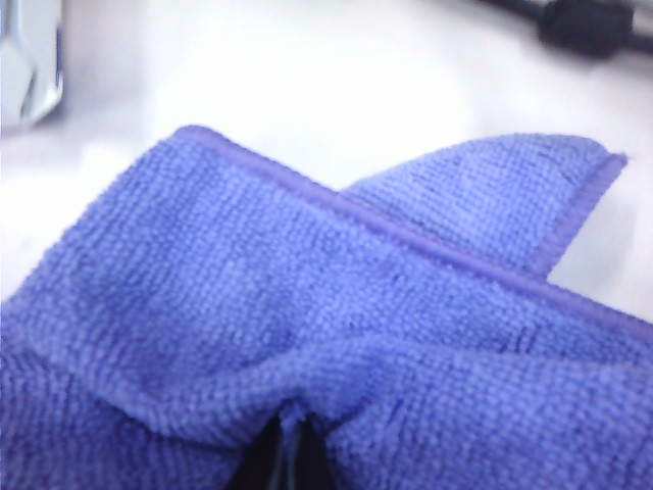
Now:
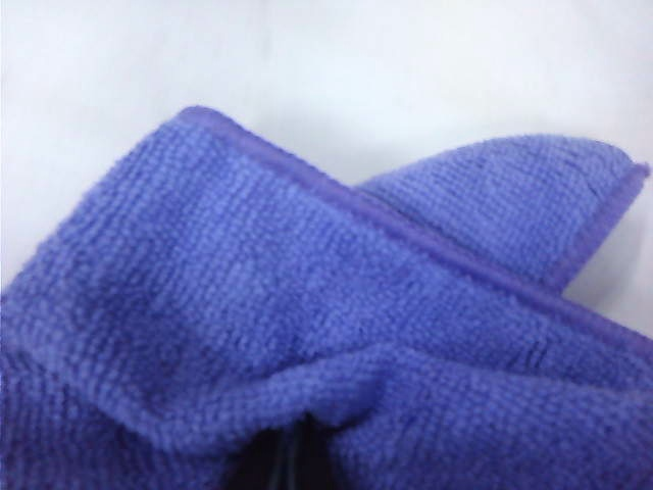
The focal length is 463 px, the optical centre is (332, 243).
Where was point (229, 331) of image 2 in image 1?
moved
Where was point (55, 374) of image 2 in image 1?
moved
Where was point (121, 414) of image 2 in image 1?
moved
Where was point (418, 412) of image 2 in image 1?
moved
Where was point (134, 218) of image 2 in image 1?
moved
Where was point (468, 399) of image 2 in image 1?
moved
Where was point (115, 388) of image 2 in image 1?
moved
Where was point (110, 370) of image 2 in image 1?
moved
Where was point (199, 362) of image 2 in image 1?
moved
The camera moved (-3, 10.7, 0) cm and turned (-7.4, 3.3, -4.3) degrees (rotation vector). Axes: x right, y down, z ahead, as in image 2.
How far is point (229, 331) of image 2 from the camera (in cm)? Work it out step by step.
In image 1: it moved, so can't triangulate
Depth by eye ≈ 10.0 cm
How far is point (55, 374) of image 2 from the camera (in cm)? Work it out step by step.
In image 1: it moved, so can't triangulate
Depth by eye ≈ 9.1 cm
